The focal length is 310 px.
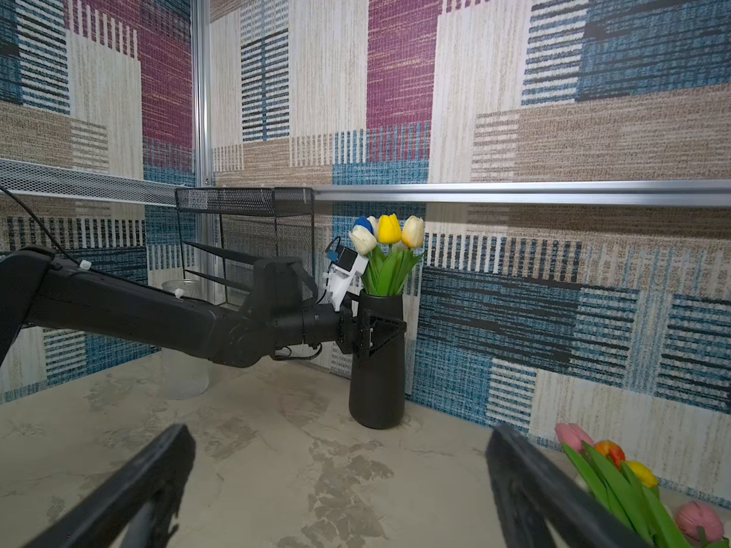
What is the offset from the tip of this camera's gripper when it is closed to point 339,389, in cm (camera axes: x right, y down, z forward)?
(-4.7, 17.2, 54.2)

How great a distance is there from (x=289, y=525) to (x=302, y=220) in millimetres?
541

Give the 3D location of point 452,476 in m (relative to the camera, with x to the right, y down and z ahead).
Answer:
(0.119, 0.262, 0.443)

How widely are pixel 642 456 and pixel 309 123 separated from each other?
81.0 centimetres

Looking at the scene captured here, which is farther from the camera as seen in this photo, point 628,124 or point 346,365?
point 346,365

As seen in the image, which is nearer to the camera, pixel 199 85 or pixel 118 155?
pixel 118 155

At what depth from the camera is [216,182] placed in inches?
33.22

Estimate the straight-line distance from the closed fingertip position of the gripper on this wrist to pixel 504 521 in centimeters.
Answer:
5.0

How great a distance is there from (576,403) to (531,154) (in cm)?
38.4

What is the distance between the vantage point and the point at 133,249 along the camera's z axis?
0.714 m

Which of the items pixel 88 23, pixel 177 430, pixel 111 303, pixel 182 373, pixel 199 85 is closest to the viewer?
pixel 177 430

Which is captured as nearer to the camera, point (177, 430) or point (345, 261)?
point (177, 430)

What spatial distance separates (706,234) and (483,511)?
1.466 ft

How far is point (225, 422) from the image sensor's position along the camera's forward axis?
50.2cm

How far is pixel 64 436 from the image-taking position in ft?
1.424

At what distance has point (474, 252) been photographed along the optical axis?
1.899 feet

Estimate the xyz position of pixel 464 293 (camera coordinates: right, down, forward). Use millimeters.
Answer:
(181, 33, 596)

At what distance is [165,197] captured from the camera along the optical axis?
28.59 inches

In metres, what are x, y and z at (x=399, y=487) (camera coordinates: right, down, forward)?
(0.043, 0.262, 0.415)

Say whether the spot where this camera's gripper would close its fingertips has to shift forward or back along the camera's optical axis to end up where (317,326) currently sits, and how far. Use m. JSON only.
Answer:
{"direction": "forward", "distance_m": 0.359}

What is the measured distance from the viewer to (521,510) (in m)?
0.086

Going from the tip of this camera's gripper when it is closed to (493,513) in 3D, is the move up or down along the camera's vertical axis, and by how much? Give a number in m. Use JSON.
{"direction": "down", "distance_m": 0.223}

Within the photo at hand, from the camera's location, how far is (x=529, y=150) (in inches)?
20.31

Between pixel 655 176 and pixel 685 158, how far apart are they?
0.109ft

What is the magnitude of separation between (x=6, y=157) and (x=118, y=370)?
0.432 m

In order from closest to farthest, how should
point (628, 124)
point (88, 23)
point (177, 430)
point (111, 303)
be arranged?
1. point (177, 430)
2. point (111, 303)
3. point (628, 124)
4. point (88, 23)

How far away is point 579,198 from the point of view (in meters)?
0.452
